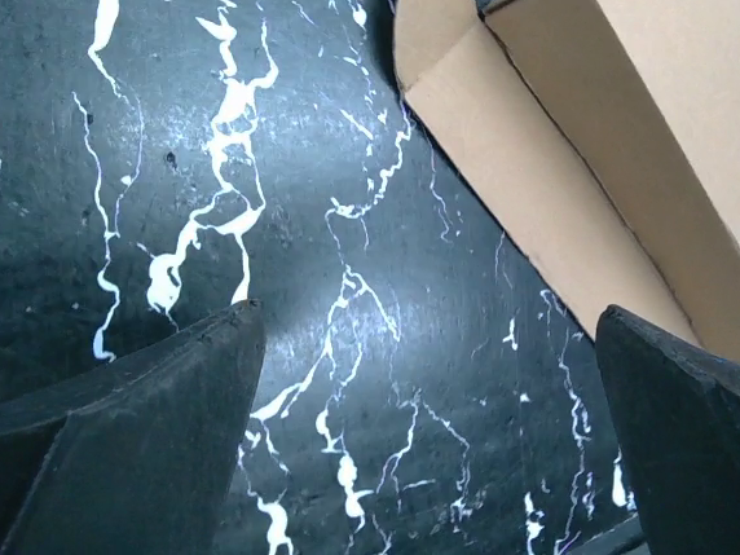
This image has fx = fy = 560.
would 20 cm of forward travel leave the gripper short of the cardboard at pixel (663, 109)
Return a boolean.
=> false
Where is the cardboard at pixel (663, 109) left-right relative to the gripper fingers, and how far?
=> 9.7 cm to the right
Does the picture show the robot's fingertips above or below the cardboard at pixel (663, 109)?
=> below
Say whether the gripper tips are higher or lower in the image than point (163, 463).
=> higher
